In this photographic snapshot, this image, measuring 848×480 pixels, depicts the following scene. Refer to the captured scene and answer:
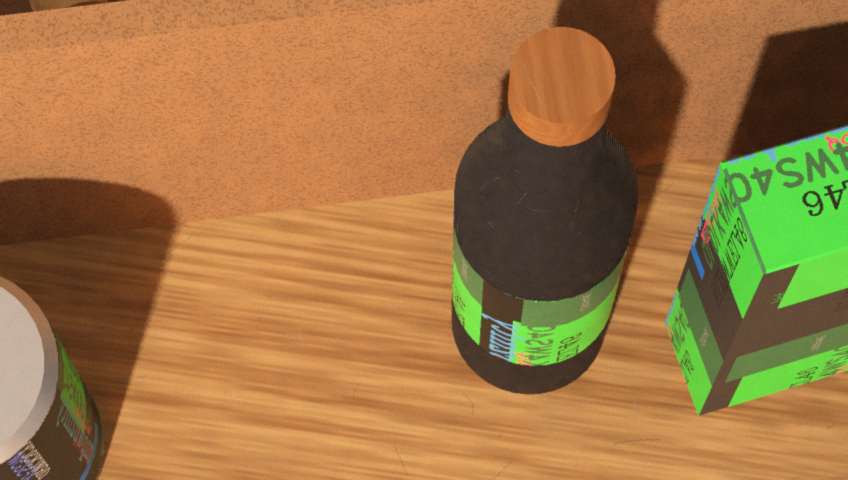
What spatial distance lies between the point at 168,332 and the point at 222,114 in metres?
0.116

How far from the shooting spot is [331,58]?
0.700m

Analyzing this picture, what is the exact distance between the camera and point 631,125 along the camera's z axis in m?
0.791

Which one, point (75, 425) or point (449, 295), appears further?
point (449, 295)

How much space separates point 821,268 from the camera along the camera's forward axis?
0.654 metres

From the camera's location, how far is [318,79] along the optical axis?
0.715 metres

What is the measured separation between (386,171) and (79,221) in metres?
0.121

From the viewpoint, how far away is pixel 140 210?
0.807 meters

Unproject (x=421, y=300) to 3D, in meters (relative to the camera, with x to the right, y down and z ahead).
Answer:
(-0.001, 0.024, 0.814)

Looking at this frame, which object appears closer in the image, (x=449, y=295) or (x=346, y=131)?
(x=346, y=131)

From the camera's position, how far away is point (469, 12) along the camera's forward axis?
68.1cm

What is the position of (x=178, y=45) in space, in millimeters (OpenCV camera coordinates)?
(-79, -63, 676)

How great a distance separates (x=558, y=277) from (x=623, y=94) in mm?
116

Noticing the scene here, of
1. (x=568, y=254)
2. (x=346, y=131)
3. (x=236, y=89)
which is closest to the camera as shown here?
(x=568, y=254)

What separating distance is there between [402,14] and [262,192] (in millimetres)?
152

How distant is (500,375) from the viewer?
30.91 inches

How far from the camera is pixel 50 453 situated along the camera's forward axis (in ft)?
2.346

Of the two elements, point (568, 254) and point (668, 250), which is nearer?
point (568, 254)

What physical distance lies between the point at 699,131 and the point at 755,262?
0.554 ft

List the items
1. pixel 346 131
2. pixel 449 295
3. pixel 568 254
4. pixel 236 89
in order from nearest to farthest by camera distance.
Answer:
1. pixel 568 254
2. pixel 236 89
3. pixel 346 131
4. pixel 449 295

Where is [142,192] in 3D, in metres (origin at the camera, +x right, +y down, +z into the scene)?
(-0.106, -0.018, 0.790)

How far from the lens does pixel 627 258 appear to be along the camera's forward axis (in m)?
0.820

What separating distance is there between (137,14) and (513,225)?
13.8 cm
